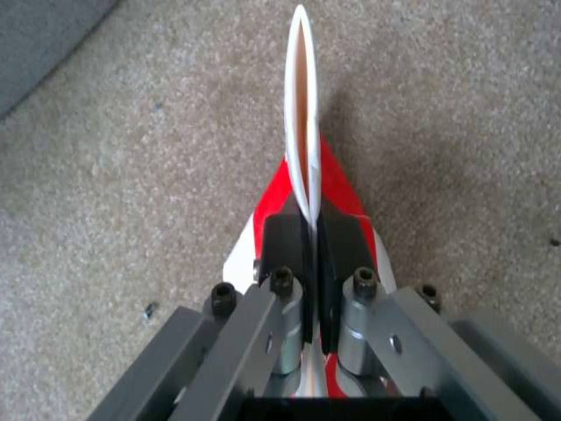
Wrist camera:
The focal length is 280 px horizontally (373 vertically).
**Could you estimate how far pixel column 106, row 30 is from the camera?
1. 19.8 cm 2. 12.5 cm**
1

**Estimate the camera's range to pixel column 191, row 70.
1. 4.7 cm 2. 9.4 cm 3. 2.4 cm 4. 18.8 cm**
4

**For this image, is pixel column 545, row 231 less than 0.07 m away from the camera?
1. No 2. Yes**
1

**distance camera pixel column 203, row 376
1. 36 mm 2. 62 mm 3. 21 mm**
2

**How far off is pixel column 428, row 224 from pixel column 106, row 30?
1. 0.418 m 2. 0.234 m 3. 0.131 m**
2

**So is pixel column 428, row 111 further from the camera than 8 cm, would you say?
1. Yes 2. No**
1

